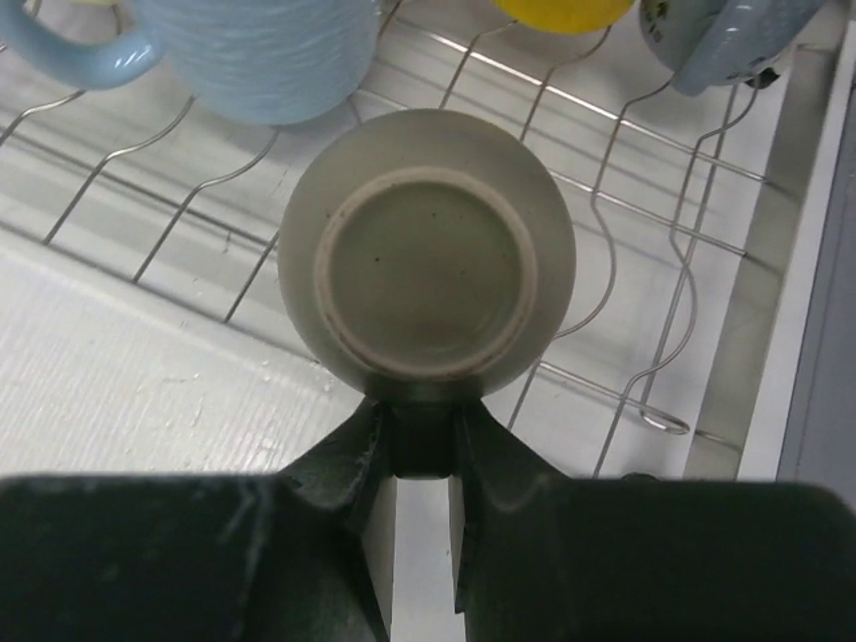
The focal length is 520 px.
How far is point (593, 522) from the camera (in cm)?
3.3
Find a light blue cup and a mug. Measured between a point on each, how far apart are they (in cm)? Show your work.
Light blue cup: pixel (262, 60), depth ~ 17.0 cm
Mug: pixel (712, 40), depth ~ 19.6 cm
Offset in the image plane ~ 16.4 cm
Depth offset = 19.6 - 17.0 = 2.6 cm
Distance = sqrt(offset in the image plane**2 + depth offset**2) = sqrt(16.4**2 + 2.6**2) = 16.6 cm
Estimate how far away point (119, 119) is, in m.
0.250
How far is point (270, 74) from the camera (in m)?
0.178
